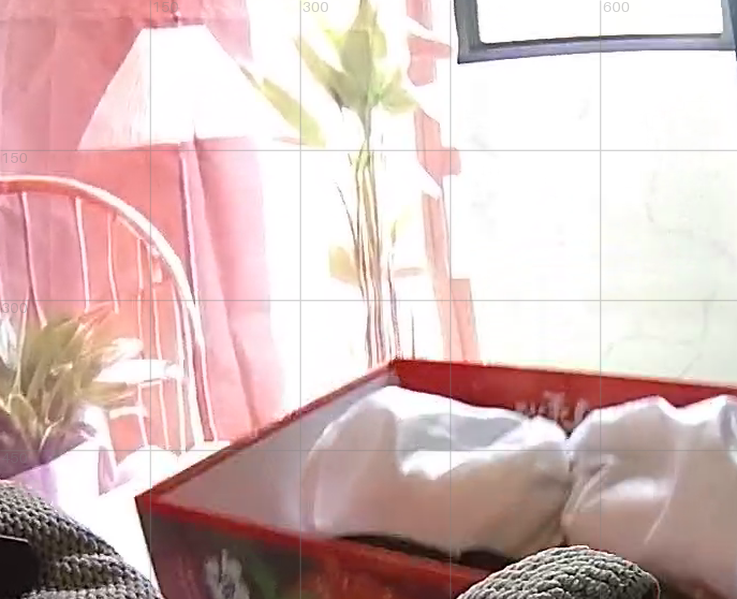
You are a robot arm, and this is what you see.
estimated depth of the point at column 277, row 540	0.306 m.
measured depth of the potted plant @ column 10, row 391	0.665 m.
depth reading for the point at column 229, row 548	0.327 m.
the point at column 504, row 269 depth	2.207 m.
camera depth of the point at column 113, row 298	0.748 m.
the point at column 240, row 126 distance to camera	0.863 m.
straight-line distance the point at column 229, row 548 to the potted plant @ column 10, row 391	0.428 m.
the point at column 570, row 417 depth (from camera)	0.466 m.
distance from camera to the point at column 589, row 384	0.456 m.
